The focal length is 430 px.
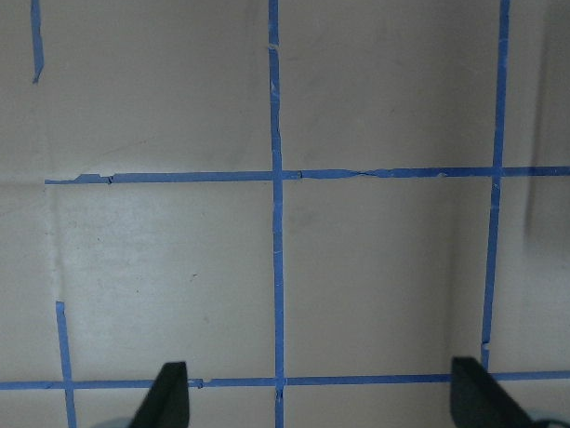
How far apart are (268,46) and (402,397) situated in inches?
16.54

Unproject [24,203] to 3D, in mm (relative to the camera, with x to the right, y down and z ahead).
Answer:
(-281, -12, 464)

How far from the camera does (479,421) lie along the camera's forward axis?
12.4 centimetres

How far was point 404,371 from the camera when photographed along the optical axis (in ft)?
1.63

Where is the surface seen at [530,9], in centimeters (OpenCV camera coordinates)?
(25.1, -20.8, 43.2)

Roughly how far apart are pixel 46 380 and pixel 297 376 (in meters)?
0.29

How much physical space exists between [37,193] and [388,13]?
0.41m

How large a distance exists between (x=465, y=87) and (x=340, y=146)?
0.14m

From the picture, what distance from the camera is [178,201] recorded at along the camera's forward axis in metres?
0.46

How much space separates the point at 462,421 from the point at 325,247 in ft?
1.11

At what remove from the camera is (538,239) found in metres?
0.47

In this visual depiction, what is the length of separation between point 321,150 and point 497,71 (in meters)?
0.20

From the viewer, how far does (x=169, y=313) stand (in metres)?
0.48

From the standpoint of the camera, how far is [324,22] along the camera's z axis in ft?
1.42

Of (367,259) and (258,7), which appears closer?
(258,7)

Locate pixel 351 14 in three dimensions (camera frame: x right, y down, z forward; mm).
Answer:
(68, -202, 433)

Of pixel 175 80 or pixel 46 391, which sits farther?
pixel 46 391

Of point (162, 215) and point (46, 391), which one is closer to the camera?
point (162, 215)

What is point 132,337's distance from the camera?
0.49 metres

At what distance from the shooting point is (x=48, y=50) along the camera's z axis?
0.44 m

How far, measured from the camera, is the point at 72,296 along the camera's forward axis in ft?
1.58
